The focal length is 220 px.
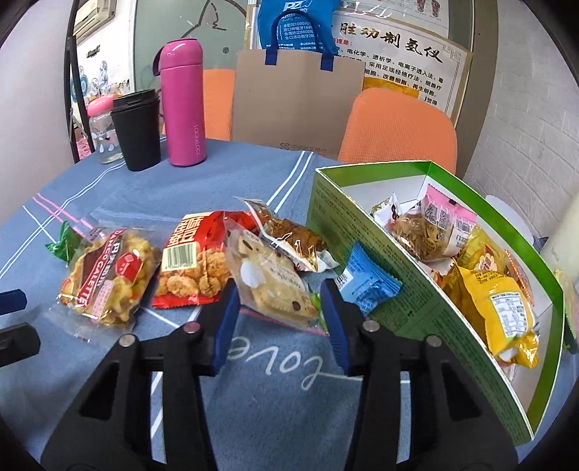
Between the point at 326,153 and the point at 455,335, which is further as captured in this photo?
the point at 326,153

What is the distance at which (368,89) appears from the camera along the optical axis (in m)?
0.50

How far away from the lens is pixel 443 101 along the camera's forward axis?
626mm

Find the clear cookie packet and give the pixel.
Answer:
(270, 283)

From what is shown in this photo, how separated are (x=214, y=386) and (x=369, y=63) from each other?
101.1cm

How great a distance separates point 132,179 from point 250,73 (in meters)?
0.55

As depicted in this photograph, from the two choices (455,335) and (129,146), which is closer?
(455,335)

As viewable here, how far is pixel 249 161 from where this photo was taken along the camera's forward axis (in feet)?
1.11

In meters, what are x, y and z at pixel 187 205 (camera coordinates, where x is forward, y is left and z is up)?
(0.241, 0.106, 0.026)

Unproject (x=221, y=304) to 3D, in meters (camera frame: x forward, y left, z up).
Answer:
(0.089, 0.025, -0.033)

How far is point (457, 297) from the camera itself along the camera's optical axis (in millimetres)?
114

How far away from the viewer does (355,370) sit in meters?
0.06

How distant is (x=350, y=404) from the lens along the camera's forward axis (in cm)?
10.2

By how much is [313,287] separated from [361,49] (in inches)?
36.58

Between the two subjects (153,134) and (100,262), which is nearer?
(100,262)

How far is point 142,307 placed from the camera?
141mm

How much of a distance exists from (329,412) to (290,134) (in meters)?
0.73

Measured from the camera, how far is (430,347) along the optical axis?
0.06m
